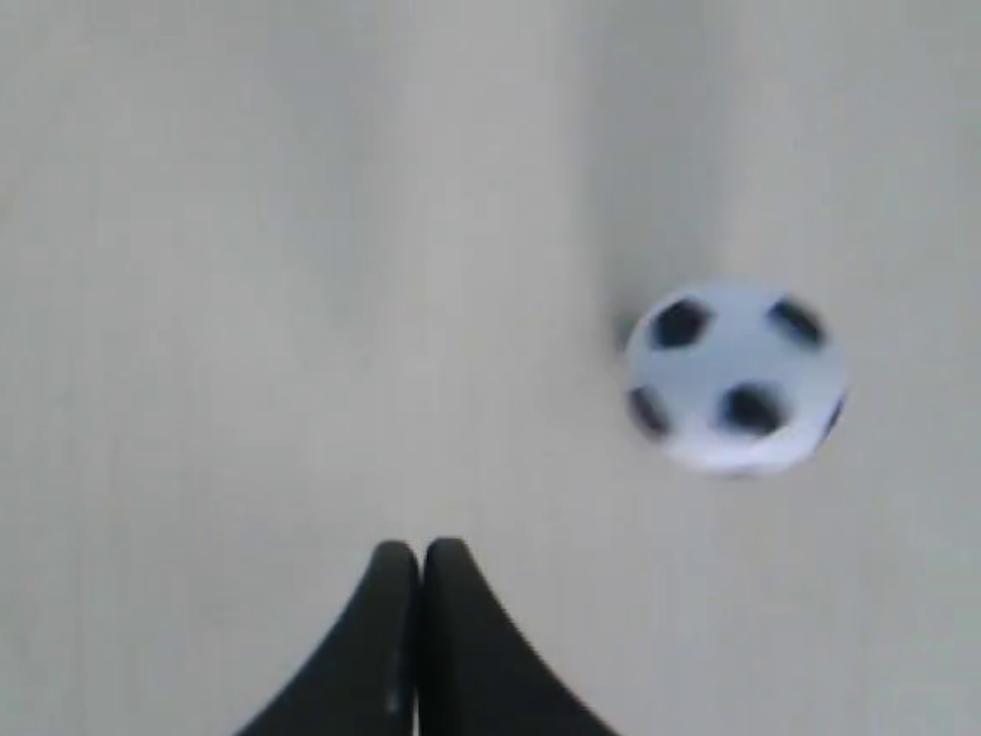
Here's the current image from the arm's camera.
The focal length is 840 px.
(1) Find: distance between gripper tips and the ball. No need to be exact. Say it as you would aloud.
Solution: Eight centimetres
